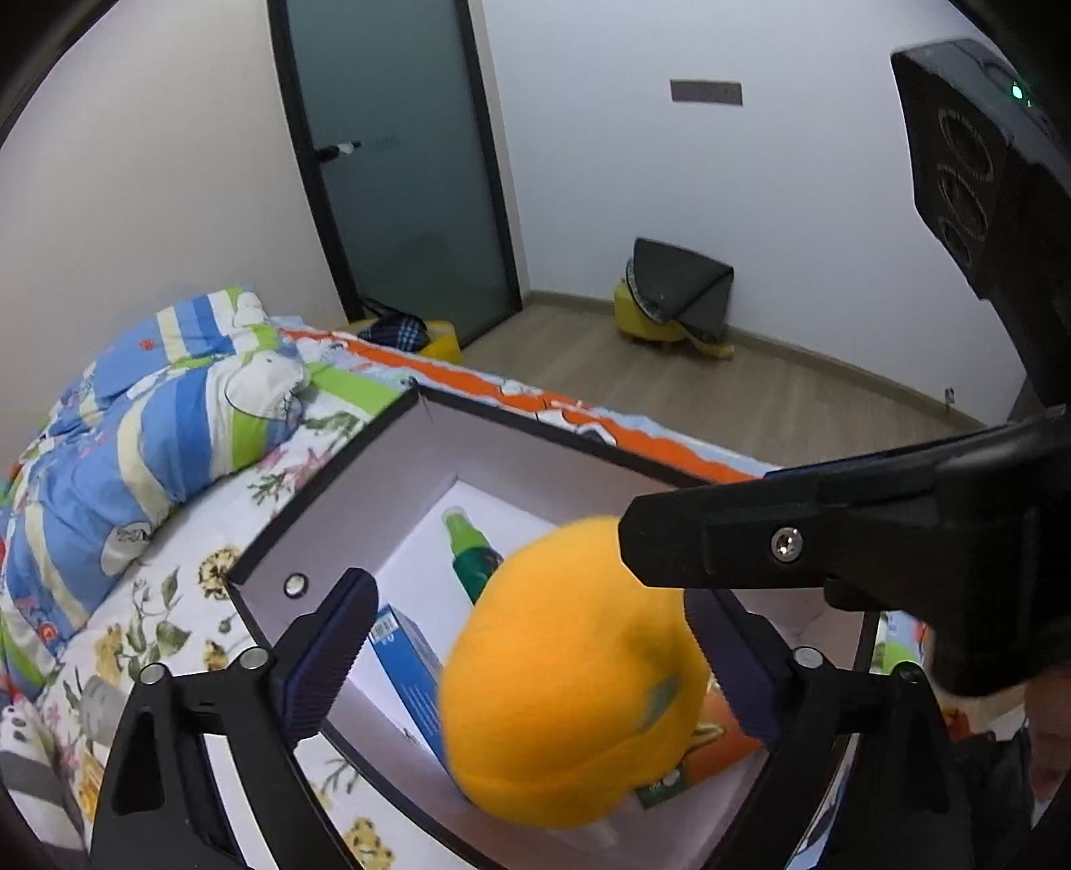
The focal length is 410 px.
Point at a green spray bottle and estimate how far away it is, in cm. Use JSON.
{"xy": [468, 555], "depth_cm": 26.5}
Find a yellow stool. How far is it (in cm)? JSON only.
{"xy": [642, 324], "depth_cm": 143.6}
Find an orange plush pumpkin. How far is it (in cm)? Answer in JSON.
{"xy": [569, 683], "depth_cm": 11.3}
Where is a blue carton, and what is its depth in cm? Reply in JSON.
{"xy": [409, 662], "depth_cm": 22.2}
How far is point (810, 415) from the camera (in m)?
1.15
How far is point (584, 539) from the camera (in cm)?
15.4
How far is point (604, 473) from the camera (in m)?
0.24
